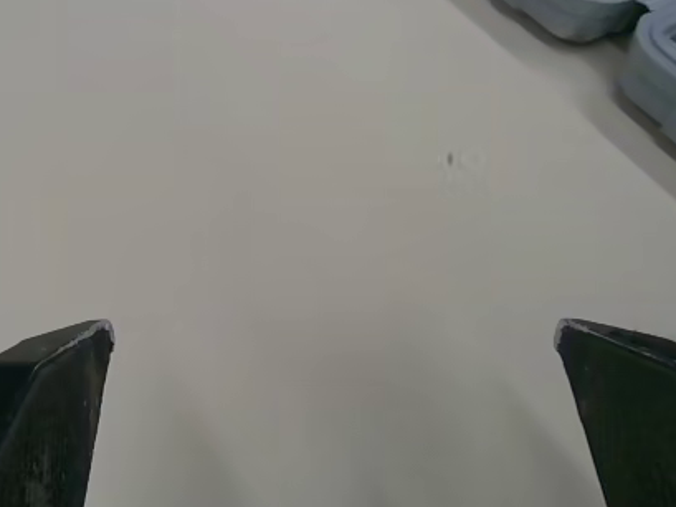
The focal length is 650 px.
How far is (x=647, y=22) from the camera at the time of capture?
20.0cm

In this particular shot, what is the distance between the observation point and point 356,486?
0.449ft

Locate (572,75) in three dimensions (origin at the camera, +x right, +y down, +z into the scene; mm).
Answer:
(74, -57, 216)

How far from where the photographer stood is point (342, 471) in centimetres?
13.8

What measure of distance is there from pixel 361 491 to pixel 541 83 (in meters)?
0.141

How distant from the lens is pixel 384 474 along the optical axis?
0.453 feet

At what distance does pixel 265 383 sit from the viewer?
0.479ft

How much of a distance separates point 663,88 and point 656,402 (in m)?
0.141

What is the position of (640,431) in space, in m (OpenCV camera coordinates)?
(0.037, 0.022, 0.082)

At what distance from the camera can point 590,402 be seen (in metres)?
0.095

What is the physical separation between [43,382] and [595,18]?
0.196m

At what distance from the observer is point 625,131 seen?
0.205 meters

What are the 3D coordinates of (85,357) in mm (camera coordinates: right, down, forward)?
(-34, 14, 86)

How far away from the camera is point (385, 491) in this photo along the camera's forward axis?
13.6cm

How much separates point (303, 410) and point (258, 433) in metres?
0.011

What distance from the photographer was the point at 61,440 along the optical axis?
74mm
